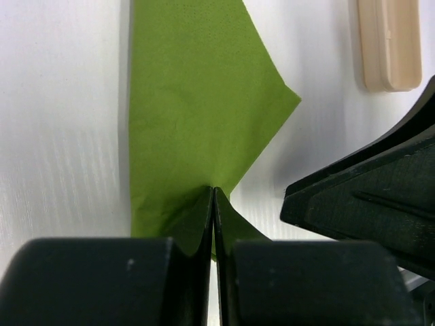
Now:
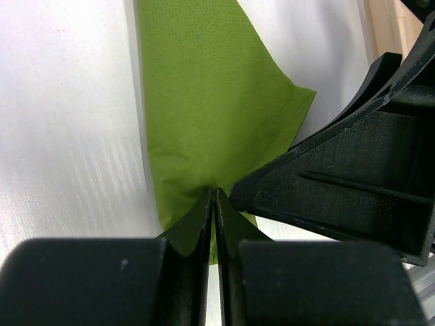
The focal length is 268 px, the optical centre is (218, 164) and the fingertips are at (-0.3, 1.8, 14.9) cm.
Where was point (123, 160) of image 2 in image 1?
[98, 156]
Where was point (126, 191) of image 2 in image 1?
[98, 193]
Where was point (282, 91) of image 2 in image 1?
[272, 87]
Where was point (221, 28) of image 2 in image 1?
[218, 9]
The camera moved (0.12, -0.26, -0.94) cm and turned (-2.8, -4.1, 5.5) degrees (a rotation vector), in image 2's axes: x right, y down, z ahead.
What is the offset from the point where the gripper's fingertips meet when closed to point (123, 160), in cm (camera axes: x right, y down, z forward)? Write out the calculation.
In image 1: (98, 156)
Lens distortion: small
With the camera's turn undone = (98, 156) rotated by (2.8, 4.1, -5.5) degrees = (119, 154)
Shift in y = 154 − 160 = -6 px, too small to triangulate
Depth by eye ≈ 14.3 cm
Right of the camera = (x − centre x) × depth / focal length = (123 − 218) × 14.3 / 268 = -5.1 cm
Down from the camera = (y − centre y) × depth / focal length = (160 − 164) × 14.3 / 268 = -0.2 cm
From the fingertips = (right, down, depth) − fingertips = (-5.1, -0.2, 14.3) − (-0.3, 1.8, 14.9) = (-4.8, -2.0, -0.6) cm
Between the fingers? maybe
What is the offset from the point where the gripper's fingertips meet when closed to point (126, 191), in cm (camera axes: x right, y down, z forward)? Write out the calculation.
In image 1: (98, 193)
Lens distortion: small
With the camera's turn undone = (98, 193) rotated by (2.8, 4.1, -5.5) degrees = (123, 189)
Shift in x = 123 − 126 = -3 px, too small to triangulate
Depth by eye ≈ 14.4 cm
Right of the camera = (x − centre x) × depth / focal length = (126 − 218) × 14.4 / 268 = -4.9 cm
Down from the camera = (y − centre y) × depth / focal length = (191 − 164) × 14.4 / 268 = 1.5 cm
From the fingertips = (right, down, depth) − fingertips = (-4.9, 1.5, 14.4) − (-0.3, 1.8, 14.9) = (-4.6, -0.3, -0.5) cm
Between the fingers? maybe
